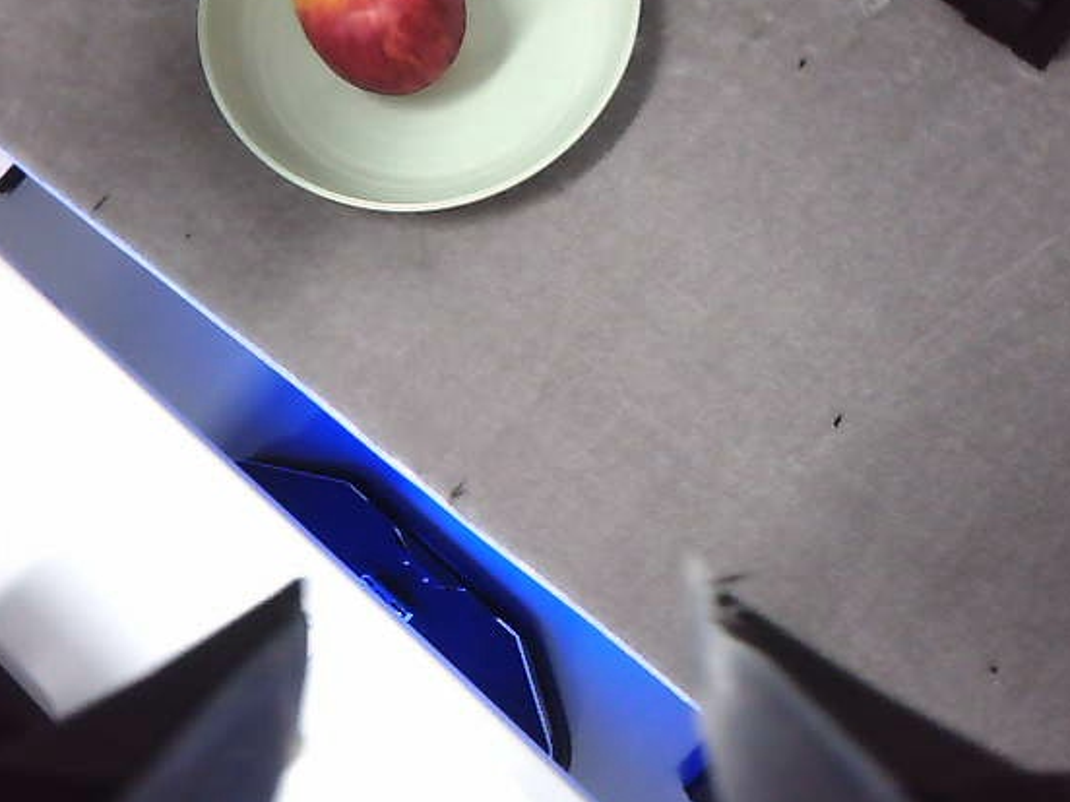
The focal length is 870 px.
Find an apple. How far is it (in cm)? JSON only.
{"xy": [384, 30], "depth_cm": 34.9}
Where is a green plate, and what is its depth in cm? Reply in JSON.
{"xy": [539, 66], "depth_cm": 40.2}
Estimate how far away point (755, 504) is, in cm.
36.3
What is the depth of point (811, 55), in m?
0.399
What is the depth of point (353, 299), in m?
0.394
